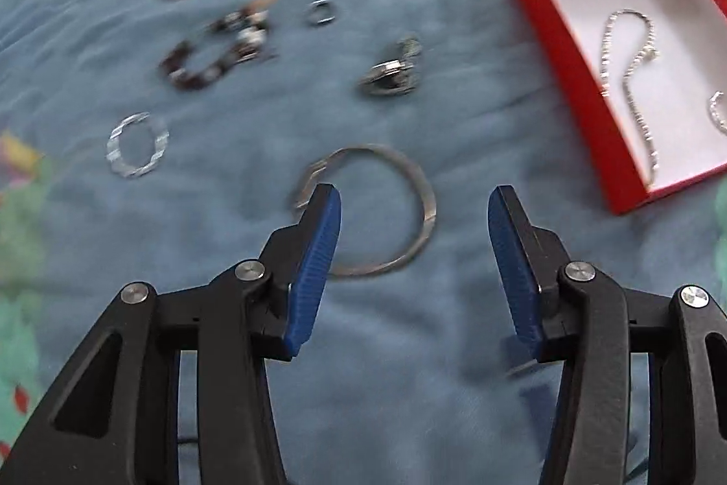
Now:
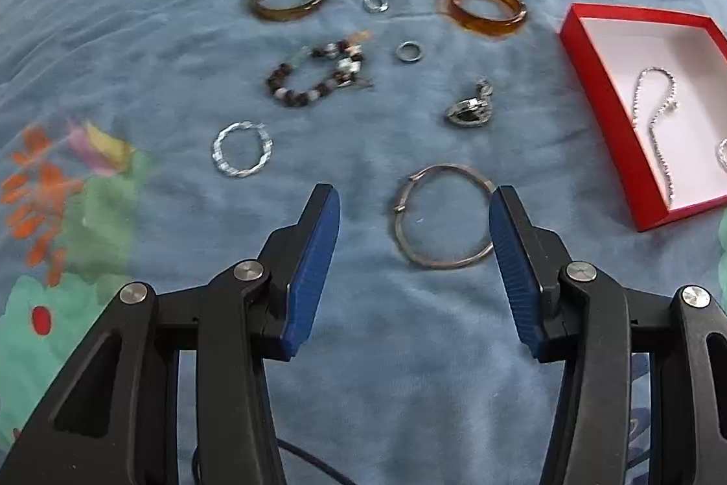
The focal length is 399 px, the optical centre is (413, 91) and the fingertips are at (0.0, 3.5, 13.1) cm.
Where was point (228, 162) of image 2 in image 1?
[123, 161]
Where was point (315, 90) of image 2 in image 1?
[213, 68]
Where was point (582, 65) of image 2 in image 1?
[536, 11]
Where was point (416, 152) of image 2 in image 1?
[323, 132]
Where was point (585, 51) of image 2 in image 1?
out of view
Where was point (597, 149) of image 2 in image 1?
[555, 113]
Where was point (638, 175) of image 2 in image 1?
[611, 143]
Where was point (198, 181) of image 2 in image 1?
[94, 186]
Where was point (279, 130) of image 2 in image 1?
[175, 119]
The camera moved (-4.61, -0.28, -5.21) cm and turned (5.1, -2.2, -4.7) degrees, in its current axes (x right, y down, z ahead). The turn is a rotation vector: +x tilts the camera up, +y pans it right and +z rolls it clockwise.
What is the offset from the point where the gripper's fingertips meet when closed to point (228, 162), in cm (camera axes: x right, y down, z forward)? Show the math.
Match in image 1: (123, 161)
Lens distortion: too large to triangulate
Estimated depth: about 24.7 cm
Right of the camera: about -12.5 cm
Down from the camera: about 4.8 cm
From the fingertips = (right, down, depth) - fingertips = (-12.5, 4.8, 24.7) - (0.0, 3.5, 13.1) = (-12.5, 1.3, 11.6) cm
Would the fingertips close on that exact spot? no
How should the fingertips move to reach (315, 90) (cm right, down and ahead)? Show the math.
Match in image 1: (213, 68)
Lens distortion: too large to triangulate
Estimated depth: about 29.2 cm
Right of the camera = (x - centre x) * depth / focal length = (315 - 413) * 29.2 / 399 = -7.2 cm
Down from the camera = (y - centre y) * depth / focal length = (90 - 91) * 29.2 / 399 = -0.1 cm
From the fingertips = (right, down, depth) - fingertips = (-7.2, -0.1, 29.2) - (0.0, 3.5, 13.1) = (-7.2, -3.6, 16.1) cm
Would the fingertips close on that exact spot? no
